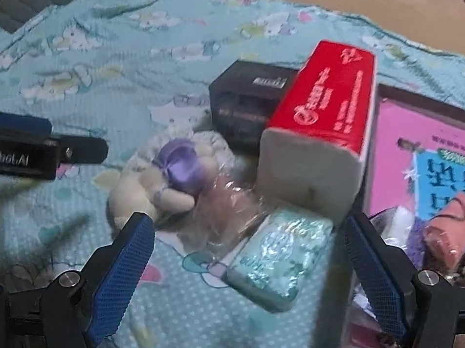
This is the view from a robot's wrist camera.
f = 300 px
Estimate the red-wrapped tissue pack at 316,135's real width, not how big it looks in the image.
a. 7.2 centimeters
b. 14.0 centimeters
a.

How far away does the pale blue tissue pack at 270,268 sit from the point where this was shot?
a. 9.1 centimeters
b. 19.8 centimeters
b.

